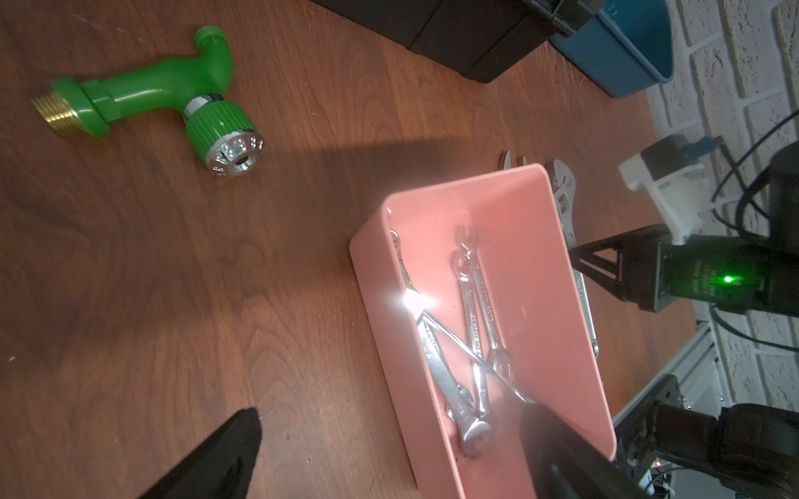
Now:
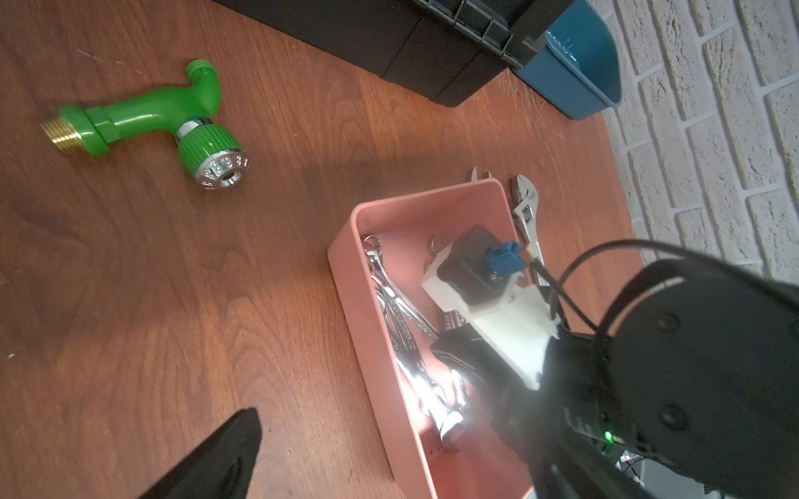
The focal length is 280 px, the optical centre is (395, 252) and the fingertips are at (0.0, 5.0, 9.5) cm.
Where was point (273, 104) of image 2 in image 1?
[290, 79]
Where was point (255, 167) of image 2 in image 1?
[271, 150]
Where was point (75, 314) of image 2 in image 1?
[79, 313]
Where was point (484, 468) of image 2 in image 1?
[510, 476]
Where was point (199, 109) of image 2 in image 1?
[209, 84]
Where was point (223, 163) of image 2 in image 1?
[236, 145]
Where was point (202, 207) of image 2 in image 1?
[214, 195]
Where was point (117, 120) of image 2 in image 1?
[118, 96]
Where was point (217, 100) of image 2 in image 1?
[228, 74]
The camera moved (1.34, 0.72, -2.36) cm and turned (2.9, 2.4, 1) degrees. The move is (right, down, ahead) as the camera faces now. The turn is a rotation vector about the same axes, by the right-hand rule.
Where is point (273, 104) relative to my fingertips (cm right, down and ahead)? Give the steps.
In image 1: (290, 79)
Lens distortion: small
Corrected for the turn = (290, 79) rotated by (-2.9, -2.4, -1) degrees = (277, 97)
Shift in y = 97 - 104 = -7 px, too small to triangulate
Depth by eye ~ 24.7 cm
Right of the camera ~ -10.7 cm
Down from the camera ~ -12.3 cm
From the fingertips = (right, down, depth) - fingertips = (-10.7, -12.3, 24.7) - (0.0, 5.0, 9.5) = (-10.7, -17.3, 15.2) cm
Between the fingers? no
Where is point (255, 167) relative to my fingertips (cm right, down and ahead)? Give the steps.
In image 1: (271, 150)
Lens distortion: small
Corrected for the turn = (271, 150) rotated by (-2.9, -2.4, -1) degrees = (257, 166)
Shift in x = 257 - 255 = 2 px, too small to triangulate
Depth by eye ~ 23.2 cm
Right of the camera ~ -11.6 cm
Down from the camera ~ -6.6 cm
From the fingertips = (right, down, depth) - fingertips = (-11.6, -6.6, 23.2) - (0.0, 5.0, 9.5) = (-11.6, -11.6, 13.7) cm
Between the fingers? no
